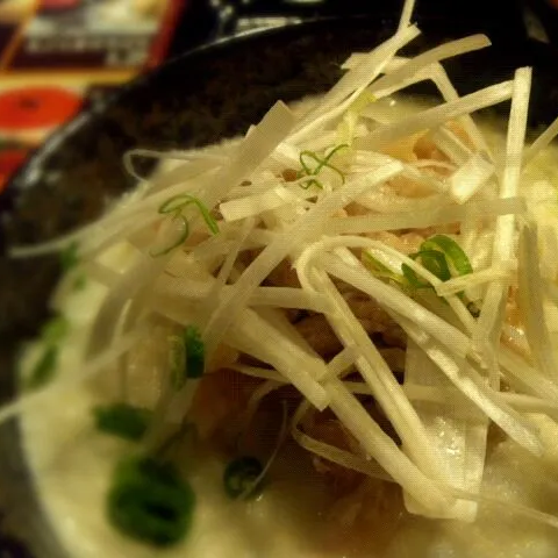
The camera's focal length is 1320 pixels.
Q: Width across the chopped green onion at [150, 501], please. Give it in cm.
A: 1.1
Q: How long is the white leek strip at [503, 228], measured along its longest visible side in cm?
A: 4.5
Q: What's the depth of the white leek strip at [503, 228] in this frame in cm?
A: 18.5
